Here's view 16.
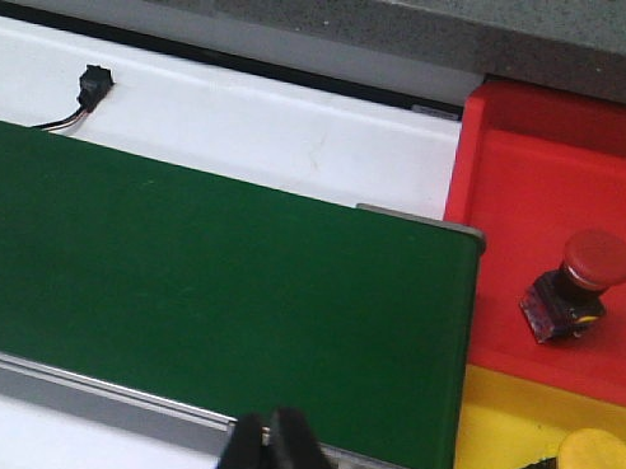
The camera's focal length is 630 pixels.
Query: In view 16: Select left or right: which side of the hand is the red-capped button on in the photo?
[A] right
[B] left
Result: A
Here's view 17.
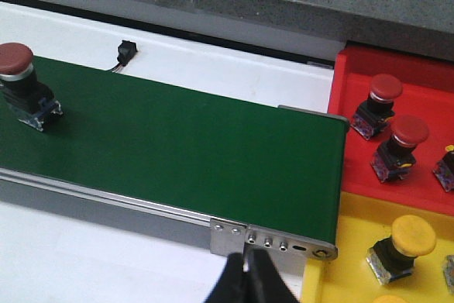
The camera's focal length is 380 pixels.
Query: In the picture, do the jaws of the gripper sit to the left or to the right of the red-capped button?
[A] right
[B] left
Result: A
